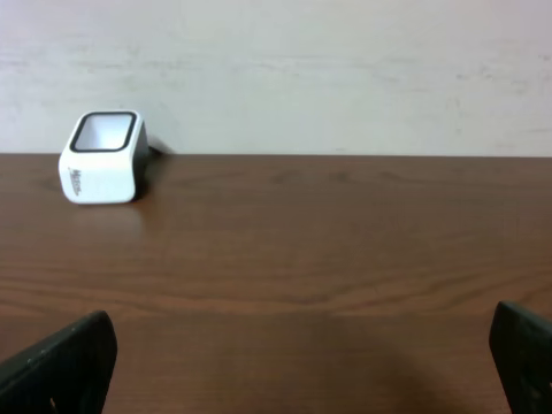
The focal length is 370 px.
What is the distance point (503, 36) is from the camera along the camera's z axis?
1.611 ft

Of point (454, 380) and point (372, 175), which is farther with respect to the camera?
point (372, 175)

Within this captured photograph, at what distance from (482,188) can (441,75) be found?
0.565 feet

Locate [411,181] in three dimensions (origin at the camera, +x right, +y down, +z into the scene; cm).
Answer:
(18.9, -3.6, 51.1)

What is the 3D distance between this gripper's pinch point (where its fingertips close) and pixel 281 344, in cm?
20.6

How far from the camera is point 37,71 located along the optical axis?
552mm

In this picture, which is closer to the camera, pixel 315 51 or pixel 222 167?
pixel 315 51

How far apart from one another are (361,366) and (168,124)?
0.46 metres

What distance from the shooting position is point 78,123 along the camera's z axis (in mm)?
492

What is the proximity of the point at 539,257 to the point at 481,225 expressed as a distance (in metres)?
0.07

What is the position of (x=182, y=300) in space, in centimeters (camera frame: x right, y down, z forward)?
(-8.2, 8.2, 33.2)

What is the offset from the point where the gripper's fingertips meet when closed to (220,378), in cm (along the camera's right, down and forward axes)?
(-4.4, 8.7, 17.1)

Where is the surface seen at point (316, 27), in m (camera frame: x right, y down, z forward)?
(0.056, -0.244, 0.500)

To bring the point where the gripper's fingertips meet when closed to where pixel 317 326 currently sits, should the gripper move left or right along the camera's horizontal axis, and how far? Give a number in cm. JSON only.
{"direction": "right", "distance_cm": 3.0}

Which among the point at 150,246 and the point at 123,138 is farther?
the point at 123,138

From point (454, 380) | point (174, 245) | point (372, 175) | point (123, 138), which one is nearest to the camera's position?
point (454, 380)

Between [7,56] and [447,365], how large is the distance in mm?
664

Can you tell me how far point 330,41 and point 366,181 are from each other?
0.651 ft

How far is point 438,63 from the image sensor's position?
514mm

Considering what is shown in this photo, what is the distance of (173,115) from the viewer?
0.58 metres

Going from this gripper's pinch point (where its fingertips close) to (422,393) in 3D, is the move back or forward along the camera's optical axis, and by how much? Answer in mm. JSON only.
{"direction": "forward", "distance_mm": 152}

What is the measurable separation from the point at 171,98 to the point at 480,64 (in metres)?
0.45

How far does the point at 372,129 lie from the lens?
1.866 feet

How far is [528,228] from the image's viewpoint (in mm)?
405

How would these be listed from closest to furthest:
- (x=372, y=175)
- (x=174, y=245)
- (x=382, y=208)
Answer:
(x=174, y=245) → (x=382, y=208) → (x=372, y=175)

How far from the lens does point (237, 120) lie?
0.57m

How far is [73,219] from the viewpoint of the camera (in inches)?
17.79
